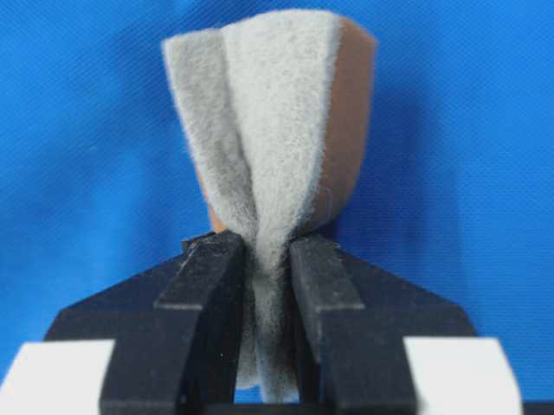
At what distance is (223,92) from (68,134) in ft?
0.244

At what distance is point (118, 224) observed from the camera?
190 mm

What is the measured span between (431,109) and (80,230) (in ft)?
0.406

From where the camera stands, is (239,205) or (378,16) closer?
(239,205)

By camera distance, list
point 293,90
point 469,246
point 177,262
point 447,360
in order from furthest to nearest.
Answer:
point 469,246 → point 293,90 → point 177,262 → point 447,360

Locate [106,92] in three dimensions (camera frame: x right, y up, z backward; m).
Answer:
(-0.059, 0.043, -0.199)

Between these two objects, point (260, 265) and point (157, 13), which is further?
point (157, 13)

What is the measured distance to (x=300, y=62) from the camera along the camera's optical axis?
0.461ft

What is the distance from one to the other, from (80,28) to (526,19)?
0.504ft

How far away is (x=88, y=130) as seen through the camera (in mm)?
197

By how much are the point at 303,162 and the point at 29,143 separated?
11.1cm

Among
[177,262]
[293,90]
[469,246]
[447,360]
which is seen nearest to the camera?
[447,360]

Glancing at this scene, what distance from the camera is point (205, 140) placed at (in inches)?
5.88

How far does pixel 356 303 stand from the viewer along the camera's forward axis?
86mm

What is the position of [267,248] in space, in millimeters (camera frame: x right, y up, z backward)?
(-1, -8, -142)

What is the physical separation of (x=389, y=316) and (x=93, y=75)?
158mm

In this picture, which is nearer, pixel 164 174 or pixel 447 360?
pixel 447 360

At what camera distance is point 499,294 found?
169 millimetres

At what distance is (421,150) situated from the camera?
182mm

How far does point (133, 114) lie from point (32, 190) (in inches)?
1.73

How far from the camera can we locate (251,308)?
15.1cm

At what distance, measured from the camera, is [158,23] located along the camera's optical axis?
0.201 m

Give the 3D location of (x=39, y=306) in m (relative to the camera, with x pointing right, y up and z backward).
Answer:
(-0.078, -0.030, -0.188)
